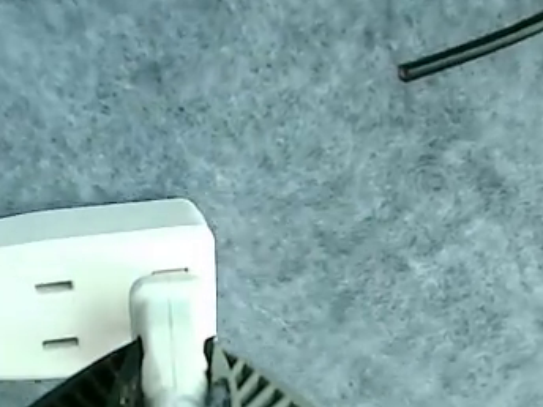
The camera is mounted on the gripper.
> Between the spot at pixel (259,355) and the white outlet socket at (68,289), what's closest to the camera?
the white outlet socket at (68,289)
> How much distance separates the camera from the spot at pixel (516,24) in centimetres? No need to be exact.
17 centimetres
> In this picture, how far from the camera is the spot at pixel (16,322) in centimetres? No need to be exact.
15 centimetres
